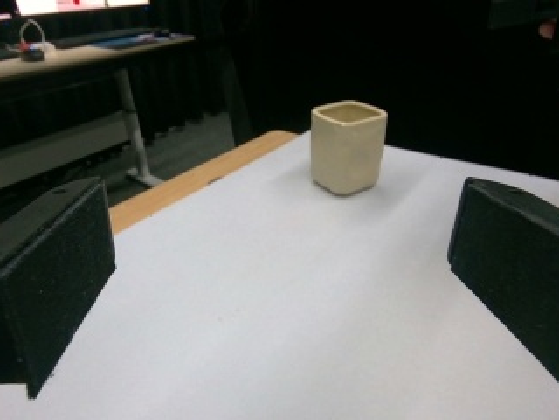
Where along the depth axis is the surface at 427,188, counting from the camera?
21.9 inches.
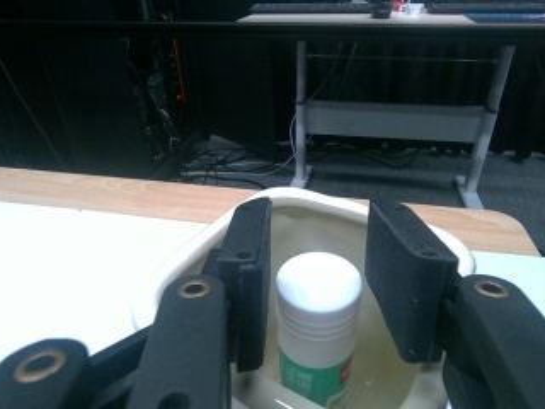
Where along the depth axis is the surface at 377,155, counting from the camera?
82.1 inches.
